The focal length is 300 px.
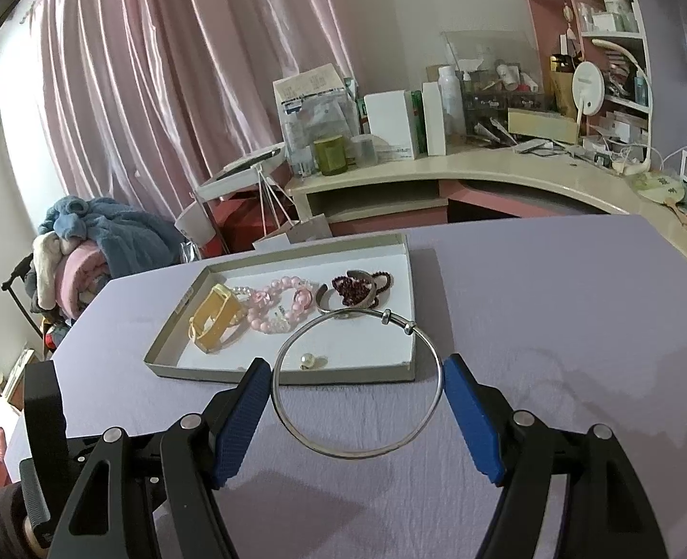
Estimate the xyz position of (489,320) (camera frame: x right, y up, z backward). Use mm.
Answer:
(135, -38, -248)

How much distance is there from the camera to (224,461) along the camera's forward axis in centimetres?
6.5

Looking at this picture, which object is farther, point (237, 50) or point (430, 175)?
point (237, 50)

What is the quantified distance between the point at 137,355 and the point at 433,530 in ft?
1.351

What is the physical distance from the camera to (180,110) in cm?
86.0

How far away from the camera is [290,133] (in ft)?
2.222

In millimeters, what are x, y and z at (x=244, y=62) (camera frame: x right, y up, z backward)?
(-357, 759, -789)

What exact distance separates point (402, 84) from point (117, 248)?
47.03 inches

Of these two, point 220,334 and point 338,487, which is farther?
point 220,334

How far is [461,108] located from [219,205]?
837 millimetres

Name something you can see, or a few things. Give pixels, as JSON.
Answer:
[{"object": "stiff silver bangle", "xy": [356, 448]}]

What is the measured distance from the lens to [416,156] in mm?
718

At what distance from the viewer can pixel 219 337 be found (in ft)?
1.020

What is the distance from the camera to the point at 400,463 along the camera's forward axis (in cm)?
17.1

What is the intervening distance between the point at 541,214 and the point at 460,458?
549mm

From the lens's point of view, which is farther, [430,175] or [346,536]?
[430,175]

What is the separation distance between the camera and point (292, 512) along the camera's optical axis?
15.6 cm

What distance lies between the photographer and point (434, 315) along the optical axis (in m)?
0.272
